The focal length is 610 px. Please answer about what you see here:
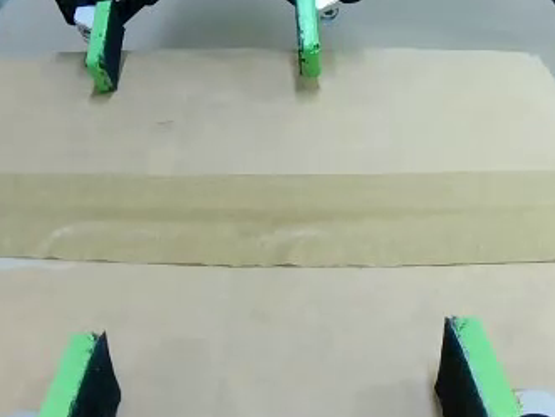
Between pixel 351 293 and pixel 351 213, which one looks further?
pixel 351 213

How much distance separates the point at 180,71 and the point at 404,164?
0.382ft

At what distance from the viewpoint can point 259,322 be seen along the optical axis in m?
0.162

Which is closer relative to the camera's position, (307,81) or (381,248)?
(381,248)

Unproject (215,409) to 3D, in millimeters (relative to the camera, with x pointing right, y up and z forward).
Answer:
(-14, -49, 141)

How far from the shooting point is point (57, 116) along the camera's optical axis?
24.8cm

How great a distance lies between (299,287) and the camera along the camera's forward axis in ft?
0.564

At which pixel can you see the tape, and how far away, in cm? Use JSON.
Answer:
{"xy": [228, 220], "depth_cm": 20.4}

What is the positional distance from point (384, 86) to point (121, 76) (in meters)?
0.121

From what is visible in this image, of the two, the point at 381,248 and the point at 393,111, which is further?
the point at 393,111

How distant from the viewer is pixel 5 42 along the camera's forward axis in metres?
0.510

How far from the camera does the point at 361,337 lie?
6.22 inches

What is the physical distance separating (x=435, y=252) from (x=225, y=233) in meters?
0.069

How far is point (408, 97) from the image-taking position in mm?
258

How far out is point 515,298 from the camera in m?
0.169

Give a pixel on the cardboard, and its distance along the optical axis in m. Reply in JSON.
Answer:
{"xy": [245, 317], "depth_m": 0.164}

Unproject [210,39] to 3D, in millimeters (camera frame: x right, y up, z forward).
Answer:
(-57, 145, 505)

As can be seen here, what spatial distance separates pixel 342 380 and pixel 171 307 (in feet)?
0.168

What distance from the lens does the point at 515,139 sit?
0.767ft
